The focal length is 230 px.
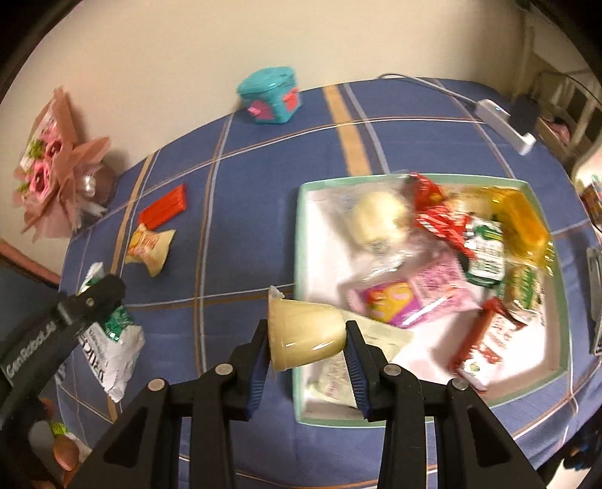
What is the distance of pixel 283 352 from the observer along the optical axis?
9.5 centimetres

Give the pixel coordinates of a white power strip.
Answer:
(504, 124)

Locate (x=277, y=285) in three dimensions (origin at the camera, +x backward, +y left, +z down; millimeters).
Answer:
(-238, 28, 21)

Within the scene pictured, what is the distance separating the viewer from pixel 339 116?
0.31 m

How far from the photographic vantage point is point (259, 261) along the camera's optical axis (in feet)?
0.83

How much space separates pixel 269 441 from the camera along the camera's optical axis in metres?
0.18

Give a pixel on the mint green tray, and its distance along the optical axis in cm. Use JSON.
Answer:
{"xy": [299, 241], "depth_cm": 21.7}

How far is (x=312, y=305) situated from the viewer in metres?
0.11

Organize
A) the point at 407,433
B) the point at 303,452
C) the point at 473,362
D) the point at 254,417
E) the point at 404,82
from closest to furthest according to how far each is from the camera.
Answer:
the point at 407,433 < the point at 473,362 < the point at 303,452 < the point at 254,417 < the point at 404,82

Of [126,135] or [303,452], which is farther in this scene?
[126,135]

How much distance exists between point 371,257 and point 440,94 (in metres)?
0.38

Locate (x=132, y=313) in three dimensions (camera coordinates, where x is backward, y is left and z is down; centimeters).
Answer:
(-27.6, 26.2, 7.3)

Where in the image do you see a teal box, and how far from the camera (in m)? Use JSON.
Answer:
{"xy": [269, 96], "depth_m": 0.279}

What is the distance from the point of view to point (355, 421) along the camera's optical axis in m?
0.16

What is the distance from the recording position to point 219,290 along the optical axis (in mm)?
253

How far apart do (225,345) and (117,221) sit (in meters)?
0.40

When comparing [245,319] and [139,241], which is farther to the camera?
[139,241]

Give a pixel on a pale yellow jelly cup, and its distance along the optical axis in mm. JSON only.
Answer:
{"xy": [305, 333], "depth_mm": 101}

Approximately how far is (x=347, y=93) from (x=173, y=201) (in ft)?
1.18

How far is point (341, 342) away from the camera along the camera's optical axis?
10.8 cm

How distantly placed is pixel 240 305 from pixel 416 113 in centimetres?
38.2
